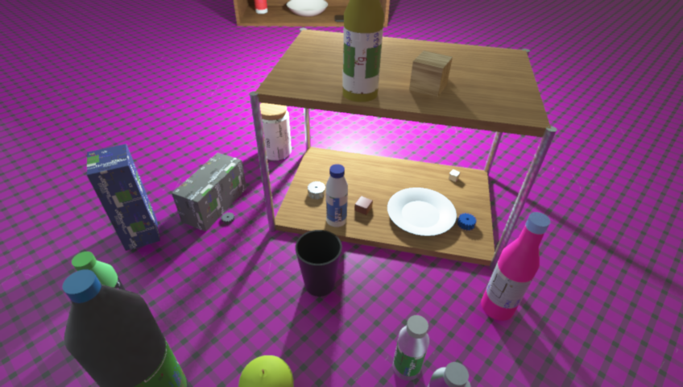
So how far away from us is the bottle seen at column 117, row 336 in this picture (centimetres)? Answer: 44.1 cm
I'd like the distance from the camera to the block seen at column 363, row 205. [centimetres] Answer: 90.4 cm
How far into the scene is the surface at column 522, row 76, counting from the camera (centimetres)? Answer: 74.3 cm
